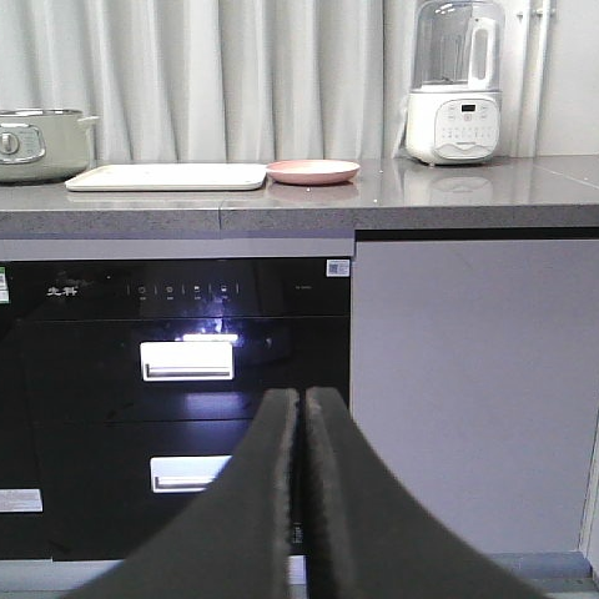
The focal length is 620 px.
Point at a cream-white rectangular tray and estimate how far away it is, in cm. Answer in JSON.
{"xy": [196, 175], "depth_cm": 131.2}
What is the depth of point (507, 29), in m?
1.527
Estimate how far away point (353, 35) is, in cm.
154.8
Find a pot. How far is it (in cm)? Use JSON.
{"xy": [33, 144], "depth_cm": 121.1}
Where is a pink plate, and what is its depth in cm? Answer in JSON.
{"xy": [287, 171], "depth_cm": 121.9}
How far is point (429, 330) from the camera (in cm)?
110.7
